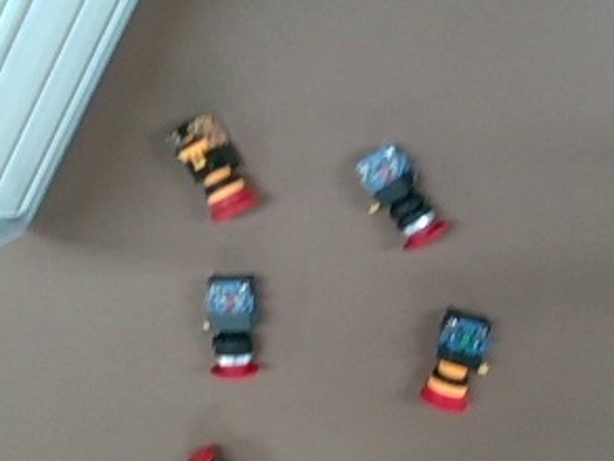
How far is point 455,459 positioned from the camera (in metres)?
0.66

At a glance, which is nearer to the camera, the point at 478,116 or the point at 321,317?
the point at 478,116

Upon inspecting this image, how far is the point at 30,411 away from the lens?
677 millimetres

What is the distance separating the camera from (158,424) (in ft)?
2.20

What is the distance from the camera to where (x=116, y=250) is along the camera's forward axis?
645mm

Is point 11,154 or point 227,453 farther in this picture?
point 227,453

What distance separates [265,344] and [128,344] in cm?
11.0

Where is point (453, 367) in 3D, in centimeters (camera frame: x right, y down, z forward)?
(11.3, 10.5, 61.6)

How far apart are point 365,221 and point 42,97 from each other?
24.6 centimetres

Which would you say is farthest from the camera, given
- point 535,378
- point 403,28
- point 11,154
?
point 535,378

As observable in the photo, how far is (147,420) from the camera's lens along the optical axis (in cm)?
67.1

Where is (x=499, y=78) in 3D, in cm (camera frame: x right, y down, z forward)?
(14.4, -11.3, 59.8)

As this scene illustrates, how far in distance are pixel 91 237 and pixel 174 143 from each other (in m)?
0.11

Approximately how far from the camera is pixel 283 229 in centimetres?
63.2

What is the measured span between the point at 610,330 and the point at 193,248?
335 mm

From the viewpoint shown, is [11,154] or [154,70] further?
[154,70]

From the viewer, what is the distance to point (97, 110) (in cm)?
62.5

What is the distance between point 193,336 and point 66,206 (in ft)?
0.47

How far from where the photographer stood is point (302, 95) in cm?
61.1

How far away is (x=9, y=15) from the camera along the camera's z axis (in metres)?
0.42

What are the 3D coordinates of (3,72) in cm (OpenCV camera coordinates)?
(-16.8, -8.8, 46.1)

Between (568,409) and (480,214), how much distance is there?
17.7 centimetres

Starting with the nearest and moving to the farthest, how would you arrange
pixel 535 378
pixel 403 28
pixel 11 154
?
1. pixel 11 154
2. pixel 403 28
3. pixel 535 378
